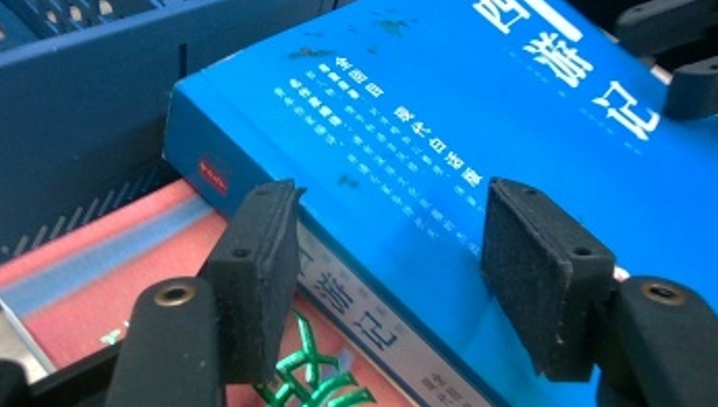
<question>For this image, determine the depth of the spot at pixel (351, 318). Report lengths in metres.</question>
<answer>0.114 m</answer>
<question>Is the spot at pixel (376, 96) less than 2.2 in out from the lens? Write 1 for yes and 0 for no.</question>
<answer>0</answer>
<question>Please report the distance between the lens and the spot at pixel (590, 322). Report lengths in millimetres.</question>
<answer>69 mm</answer>
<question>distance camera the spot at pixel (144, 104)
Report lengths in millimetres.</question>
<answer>155 mm</answer>
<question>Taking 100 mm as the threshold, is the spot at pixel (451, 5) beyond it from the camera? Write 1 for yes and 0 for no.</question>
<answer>1</answer>
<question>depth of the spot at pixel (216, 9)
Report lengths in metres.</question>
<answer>0.150 m</answer>
